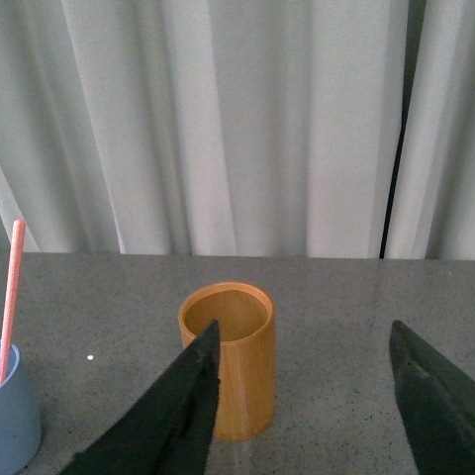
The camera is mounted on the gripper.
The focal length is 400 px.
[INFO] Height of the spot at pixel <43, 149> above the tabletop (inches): 7.0
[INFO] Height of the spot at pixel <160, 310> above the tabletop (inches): 0.0
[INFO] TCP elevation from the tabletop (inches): 10.8
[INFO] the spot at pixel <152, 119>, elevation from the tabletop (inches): 8.6
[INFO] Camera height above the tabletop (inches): 13.5
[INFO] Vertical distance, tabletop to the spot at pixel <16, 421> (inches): 2.3
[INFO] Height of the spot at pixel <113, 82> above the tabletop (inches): 10.8
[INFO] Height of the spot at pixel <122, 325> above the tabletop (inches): 0.0
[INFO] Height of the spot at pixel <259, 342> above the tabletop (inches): 4.8
